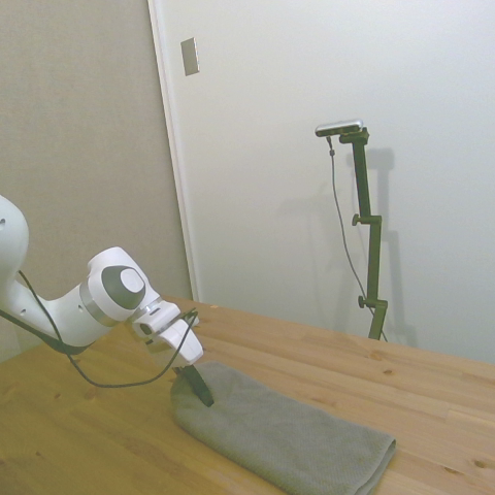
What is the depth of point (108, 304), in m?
0.65
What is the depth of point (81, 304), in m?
0.66
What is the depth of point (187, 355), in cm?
68.9
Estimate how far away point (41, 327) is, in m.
0.65
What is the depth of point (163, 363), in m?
0.81
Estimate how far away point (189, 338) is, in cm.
70.1
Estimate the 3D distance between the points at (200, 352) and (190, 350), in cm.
2.0
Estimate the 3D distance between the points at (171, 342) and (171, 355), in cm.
6.1
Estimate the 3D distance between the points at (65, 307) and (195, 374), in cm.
26.6
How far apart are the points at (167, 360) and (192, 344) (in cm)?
10.6
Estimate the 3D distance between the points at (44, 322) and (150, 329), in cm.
17.0
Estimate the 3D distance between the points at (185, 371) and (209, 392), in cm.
6.3
